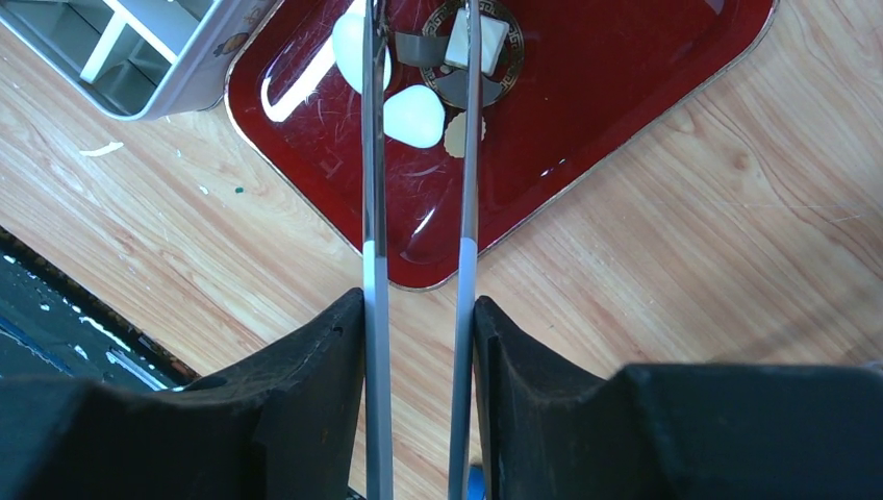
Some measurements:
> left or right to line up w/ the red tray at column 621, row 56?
Right
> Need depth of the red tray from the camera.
0.223 m
